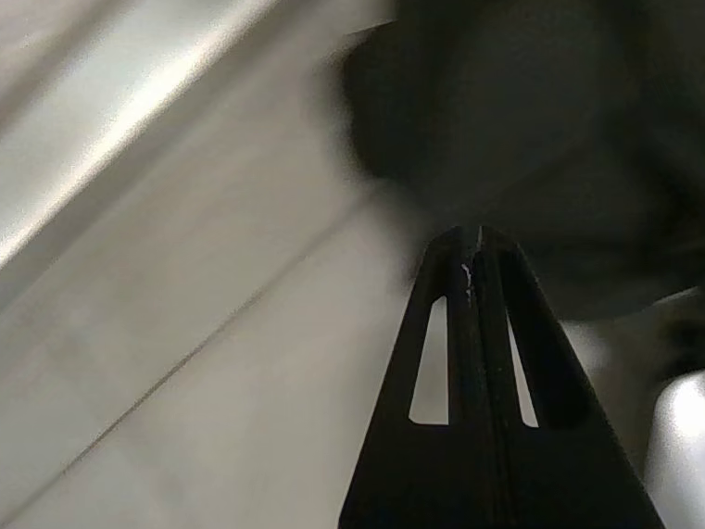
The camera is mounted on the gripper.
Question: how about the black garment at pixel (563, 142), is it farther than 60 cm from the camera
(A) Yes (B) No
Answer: (B)

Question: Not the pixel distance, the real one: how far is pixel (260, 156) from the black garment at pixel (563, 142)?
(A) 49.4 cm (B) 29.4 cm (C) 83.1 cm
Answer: (A)

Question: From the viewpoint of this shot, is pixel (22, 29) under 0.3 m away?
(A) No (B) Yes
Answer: (A)

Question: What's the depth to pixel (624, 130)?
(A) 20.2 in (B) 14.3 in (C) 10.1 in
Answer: (B)

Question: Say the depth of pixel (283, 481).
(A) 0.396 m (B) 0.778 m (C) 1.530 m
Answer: (B)

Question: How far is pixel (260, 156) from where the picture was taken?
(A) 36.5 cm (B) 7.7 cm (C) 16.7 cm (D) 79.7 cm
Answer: (D)

